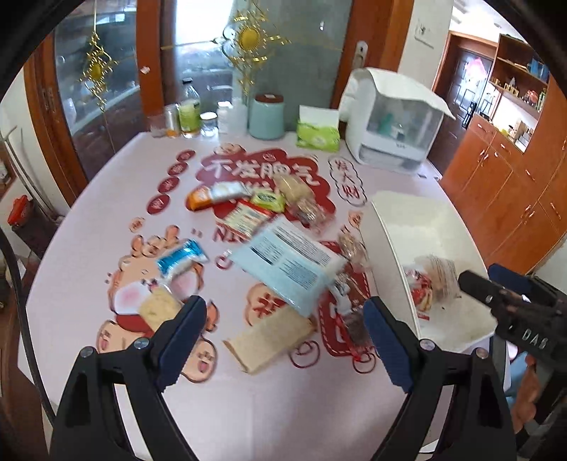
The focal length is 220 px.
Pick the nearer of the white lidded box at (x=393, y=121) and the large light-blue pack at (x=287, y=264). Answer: the large light-blue pack
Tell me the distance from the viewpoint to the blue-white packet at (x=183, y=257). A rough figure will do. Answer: around 32 cm
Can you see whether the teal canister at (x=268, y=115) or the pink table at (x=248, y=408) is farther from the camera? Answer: the teal canister
